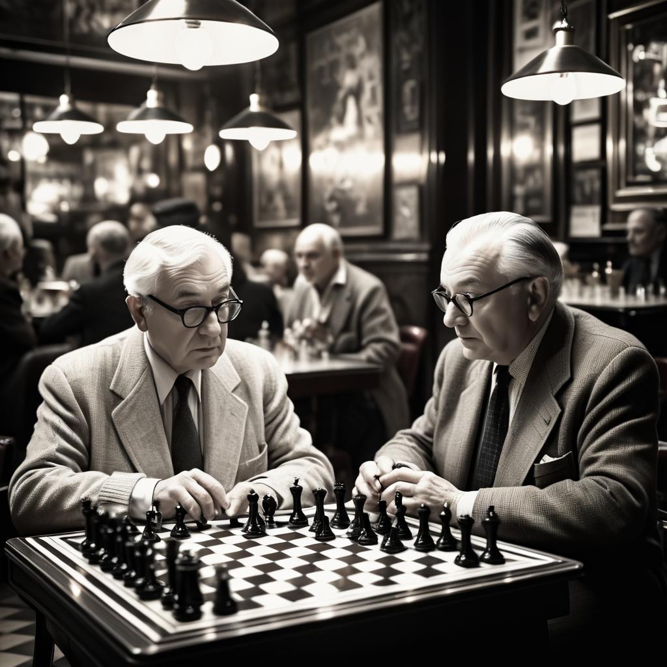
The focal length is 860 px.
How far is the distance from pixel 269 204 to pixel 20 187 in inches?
135

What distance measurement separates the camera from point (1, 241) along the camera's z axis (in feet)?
19.3

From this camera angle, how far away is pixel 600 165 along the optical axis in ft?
23.6

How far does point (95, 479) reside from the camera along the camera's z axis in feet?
7.57

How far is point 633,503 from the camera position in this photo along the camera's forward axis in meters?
2.11

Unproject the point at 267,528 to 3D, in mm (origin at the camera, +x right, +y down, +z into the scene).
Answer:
(-173, 511, 2258)

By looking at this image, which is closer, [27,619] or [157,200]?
[27,619]

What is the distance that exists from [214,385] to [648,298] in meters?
4.53

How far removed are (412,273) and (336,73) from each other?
284cm

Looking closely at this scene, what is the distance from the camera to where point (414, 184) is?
26.7ft

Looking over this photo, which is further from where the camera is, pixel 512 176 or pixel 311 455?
pixel 512 176

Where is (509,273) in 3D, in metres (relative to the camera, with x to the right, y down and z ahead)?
(0.49, -0.17, 2.40)

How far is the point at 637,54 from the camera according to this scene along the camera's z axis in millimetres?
6734

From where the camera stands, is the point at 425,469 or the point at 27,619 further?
the point at 27,619

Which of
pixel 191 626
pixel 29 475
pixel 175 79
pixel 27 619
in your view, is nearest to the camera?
pixel 191 626

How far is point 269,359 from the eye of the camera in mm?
2891

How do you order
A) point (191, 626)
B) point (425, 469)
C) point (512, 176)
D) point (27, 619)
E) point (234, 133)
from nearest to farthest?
point (191, 626) → point (425, 469) → point (27, 619) → point (234, 133) → point (512, 176)

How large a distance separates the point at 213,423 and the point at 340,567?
84cm

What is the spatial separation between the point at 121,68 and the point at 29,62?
1.26 metres

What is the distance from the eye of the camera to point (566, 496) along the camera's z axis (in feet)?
7.00

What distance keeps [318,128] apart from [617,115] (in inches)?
154

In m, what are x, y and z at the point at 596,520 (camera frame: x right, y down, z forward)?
(0.64, 0.46, 2.11)

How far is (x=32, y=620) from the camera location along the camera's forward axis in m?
3.96
